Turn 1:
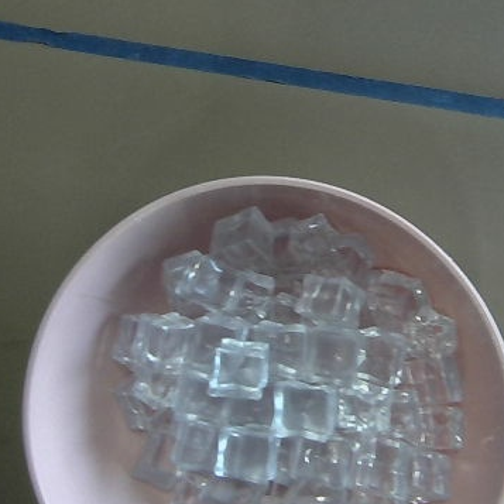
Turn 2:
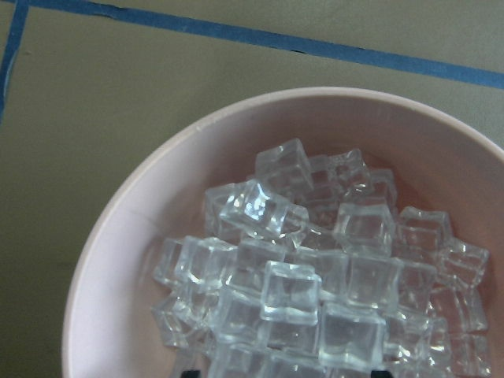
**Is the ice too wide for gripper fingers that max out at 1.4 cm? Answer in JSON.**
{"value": true}

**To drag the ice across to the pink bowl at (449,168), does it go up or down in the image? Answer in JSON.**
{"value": "up"}

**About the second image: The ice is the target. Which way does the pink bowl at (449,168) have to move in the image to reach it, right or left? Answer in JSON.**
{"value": "left"}

